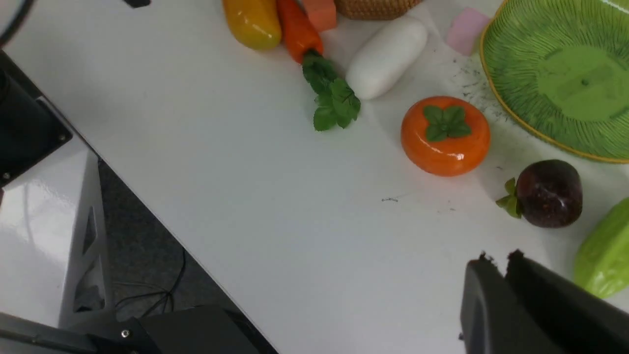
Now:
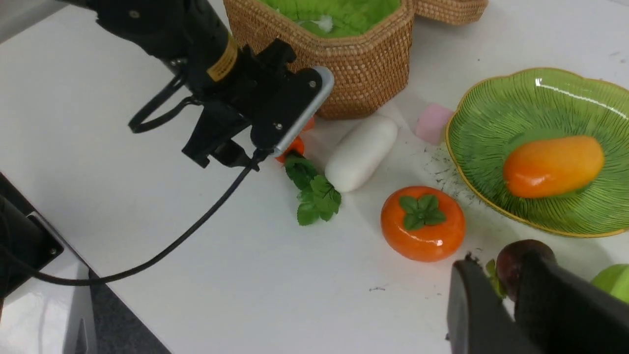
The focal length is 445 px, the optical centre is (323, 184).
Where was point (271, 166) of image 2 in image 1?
[288, 68]
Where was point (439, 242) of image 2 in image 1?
[460, 155]
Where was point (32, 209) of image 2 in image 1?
[40, 94]
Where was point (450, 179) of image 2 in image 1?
[478, 94]
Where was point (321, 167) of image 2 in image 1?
[341, 72]
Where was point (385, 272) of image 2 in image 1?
[400, 184]
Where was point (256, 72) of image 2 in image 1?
out of view
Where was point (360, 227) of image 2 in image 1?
[378, 137]
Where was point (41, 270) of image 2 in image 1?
[50, 155]
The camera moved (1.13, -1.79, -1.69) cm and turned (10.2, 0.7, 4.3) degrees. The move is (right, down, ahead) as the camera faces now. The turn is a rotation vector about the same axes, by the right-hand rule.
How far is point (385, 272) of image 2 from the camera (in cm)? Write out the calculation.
Match in image 1: (400, 184)
Lens distortion: small
Corrected for the turn = (400, 184) rotated by (-10.2, -0.7, -4.3) degrees = (398, 258)
Disparity in y = 258 - 272 = -14 px
Pixels from centre = 258 - 184 = 74 px
Depth = (focal length * move down - pixels from centre * move ahead) / disparity = (445 * (-1.79) - 74 * (-1.69)) / (-14) = (-796.55 - (-125.06)) / (-14) = -671.49 / (-14) = 48.0 cm
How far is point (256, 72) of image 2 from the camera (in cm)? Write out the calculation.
Match in image 1: out of view, so can't triangulate
Estimated depth ≈ 40.4 cm
